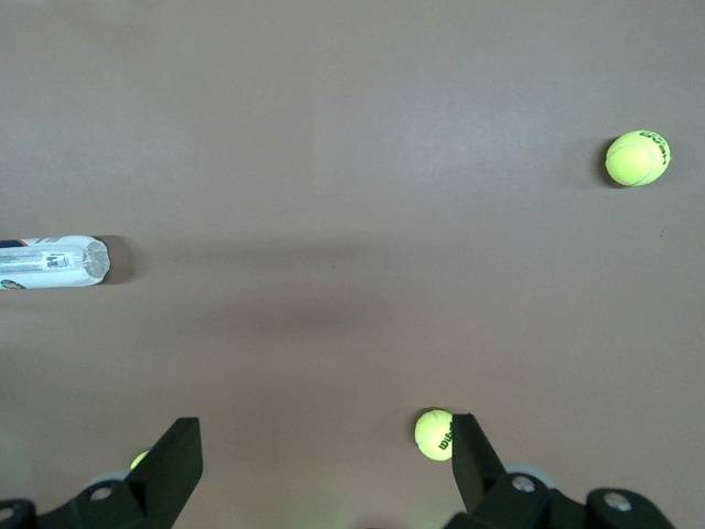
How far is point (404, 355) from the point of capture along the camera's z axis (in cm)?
63.9

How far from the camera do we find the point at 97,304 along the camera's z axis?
673 mm

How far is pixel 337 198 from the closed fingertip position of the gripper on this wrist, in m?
0.466

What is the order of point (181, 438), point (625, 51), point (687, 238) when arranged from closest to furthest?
point (181, 438) < point (625, 51) < point (687, 238)

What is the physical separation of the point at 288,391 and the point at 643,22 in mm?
695

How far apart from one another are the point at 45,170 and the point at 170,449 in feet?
2.241

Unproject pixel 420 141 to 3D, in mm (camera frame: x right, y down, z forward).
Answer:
(88, -169, 577)

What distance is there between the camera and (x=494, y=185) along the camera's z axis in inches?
22.80

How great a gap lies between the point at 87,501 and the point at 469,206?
0.554 meters

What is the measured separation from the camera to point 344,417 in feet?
2.195

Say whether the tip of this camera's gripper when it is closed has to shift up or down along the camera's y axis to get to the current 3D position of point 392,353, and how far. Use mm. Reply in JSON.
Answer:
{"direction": "down", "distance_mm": 71}

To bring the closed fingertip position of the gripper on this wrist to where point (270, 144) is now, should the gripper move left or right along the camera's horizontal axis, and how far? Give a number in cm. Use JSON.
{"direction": "left", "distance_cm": 10.8}

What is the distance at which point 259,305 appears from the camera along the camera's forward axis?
646mm

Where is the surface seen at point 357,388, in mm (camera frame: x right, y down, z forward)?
(4, 188, 657)

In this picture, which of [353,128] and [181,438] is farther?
[353,128]

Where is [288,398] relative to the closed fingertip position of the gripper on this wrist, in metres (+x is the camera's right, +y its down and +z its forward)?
(-0.095, 0.149, 0.508)

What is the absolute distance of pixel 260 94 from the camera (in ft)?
1.918

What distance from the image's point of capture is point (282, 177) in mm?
605

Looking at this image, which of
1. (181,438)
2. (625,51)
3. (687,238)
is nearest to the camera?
(181,438)

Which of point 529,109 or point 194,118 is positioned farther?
point 194,118

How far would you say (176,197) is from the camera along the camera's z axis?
625mm

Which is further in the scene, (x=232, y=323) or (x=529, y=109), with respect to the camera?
(x=232, y=323)

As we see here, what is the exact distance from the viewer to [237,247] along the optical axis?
63.2 cm

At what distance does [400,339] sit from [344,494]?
286mm

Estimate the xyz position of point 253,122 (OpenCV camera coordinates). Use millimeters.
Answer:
(-141, -200, 593)

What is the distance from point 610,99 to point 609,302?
271 millimetres

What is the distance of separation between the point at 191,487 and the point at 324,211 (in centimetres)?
49.1
